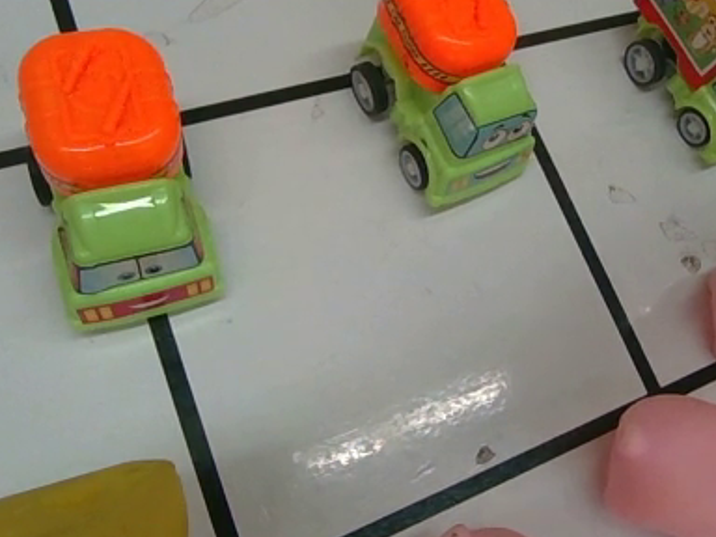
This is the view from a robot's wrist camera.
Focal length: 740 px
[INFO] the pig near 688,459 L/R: Right.
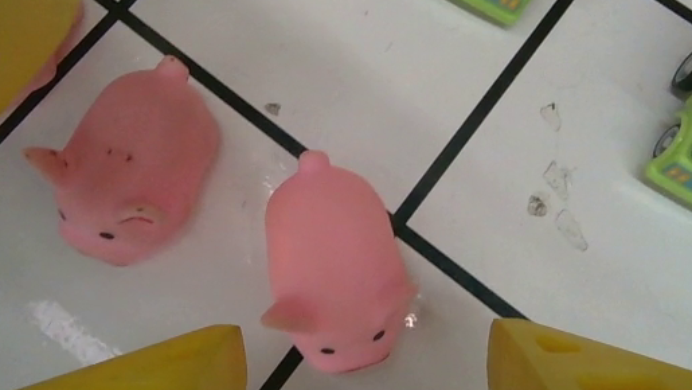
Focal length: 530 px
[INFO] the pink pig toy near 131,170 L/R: Left.
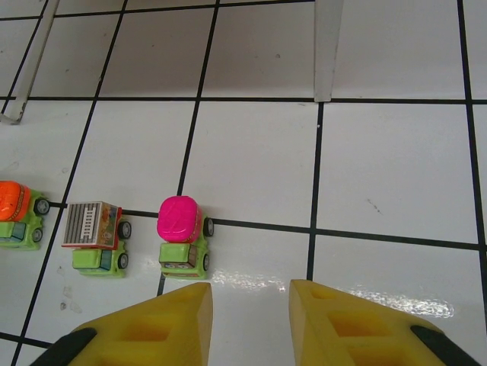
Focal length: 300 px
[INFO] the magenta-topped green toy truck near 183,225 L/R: Left.
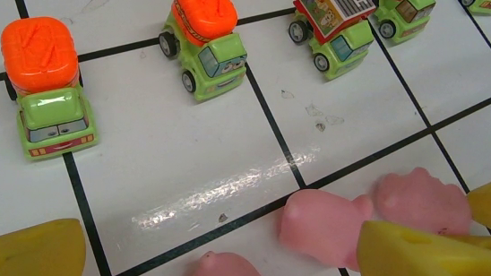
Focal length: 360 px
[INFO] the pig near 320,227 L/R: Right.
